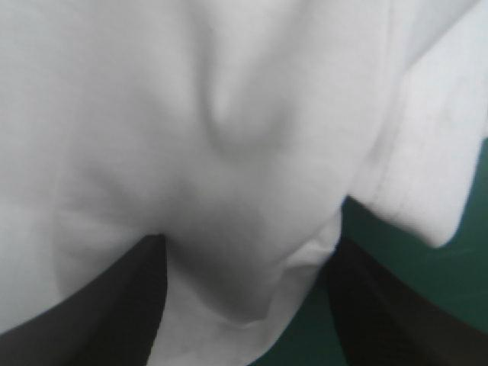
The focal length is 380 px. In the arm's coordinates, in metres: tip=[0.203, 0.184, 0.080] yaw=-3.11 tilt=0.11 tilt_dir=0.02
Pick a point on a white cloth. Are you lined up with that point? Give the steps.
White cloth: pixel (217, 125)
Spot straight below the gripper: (247, 264)
Gap right in the picture ≈ -0.009 m
Gap up in the picture ≈ 0.047 m
Picture right, in the arm's axes = (cos(yaw), sin(yaw)) = (cos(-3.11), sin(-3.11)) = (-1.000, -0.032)
Picture up, in the arm's axes = (-sin(yaw), cos(yaw)) = (0.032, -1.000)
Move = gap right × picture right + gap up × picture up = -0.009 × (-1.000, -0.032) + 0.047 × (0.032, -1.000) = (0.011, -0.047) m
Target = tip + move = (0.203, 0.184) + (0.011, -0.047) = (0.214, 0.137) m
Distance to move = √(0.011² + (-0.047)²) = 0.048 m
Lined up (within 0.02 m)? 0.048 ≥ 0.02, so no
